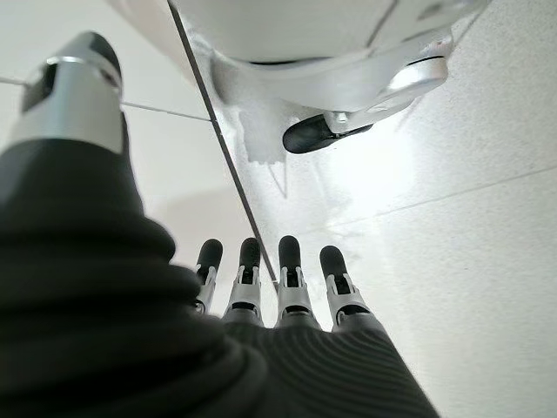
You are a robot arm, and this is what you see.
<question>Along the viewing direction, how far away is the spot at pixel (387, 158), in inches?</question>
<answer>Close to 19.9 inches.</answer>
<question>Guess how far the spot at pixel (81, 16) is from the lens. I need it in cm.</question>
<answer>About 26.6 centimetres from the camera.</answer>
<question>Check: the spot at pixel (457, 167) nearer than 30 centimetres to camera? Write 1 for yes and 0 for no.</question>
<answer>0</answer>
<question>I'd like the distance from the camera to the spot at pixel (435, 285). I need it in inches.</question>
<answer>About 20.9 inches.</answer>
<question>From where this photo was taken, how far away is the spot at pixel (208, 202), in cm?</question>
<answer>Depth: 39.9 centimetres.</answer>
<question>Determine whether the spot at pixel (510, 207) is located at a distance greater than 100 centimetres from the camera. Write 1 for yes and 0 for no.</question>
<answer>0</answer>
